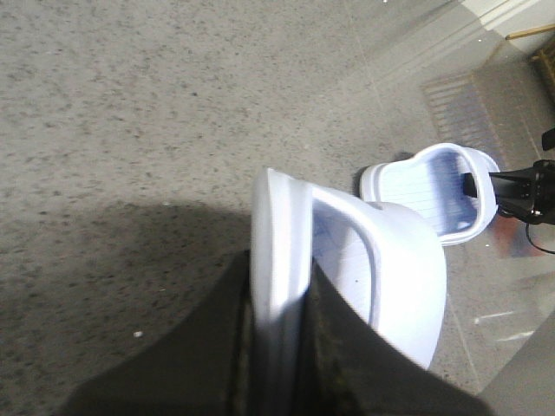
<question>Give me the depth of point (9, 250).
a: 33.9 centimeters
b: 17.4 centimeters</question>
<answer>b: 17.4 centimeters</answer>
<question>Distance from camera: which is greater, point (452, 346) or point (257, 133)?
a: point (452, 346)
b: point (257, 133)</question>
<answer>a: point (452, 346)</answer>
<question>Looking at this photo, what's the depth of point (357, 256)?
a: 25.8 centimeters
b: 17.1 centimeters</question>
<answer>b: 17.1 centimeters</answer>
<question>Which has more distance from the camera: point (456, 362) or point (380, 326)?
a: point (380, 326)
b: point (456, 362)</question>
<answer>b: point (456, 362)</answer>
<question>What is the depth value of point (316, 87)?
a: 18.1 centimeters
b: 183.9 centimeters
c: 84.9 centimeters
d: 39.2 centimeters</question>
<answer>d: 39.2 centimeters</answer>
<question>How far is point (452, 346) to point (456, 362)?
a: 4.3 centimeters
b: 7.4 centimeters
c: 2.5 centimeters
d: 1.4 centimeters</question>
<answer>d: 1.4 centimeters</answer>
<question>what's the real distance point (380, 326) to point (357, 256)
a: 2.4 centimeters
b: 3.6 centimeters</question>
<answer>b: 3.6 centimeters</answer>
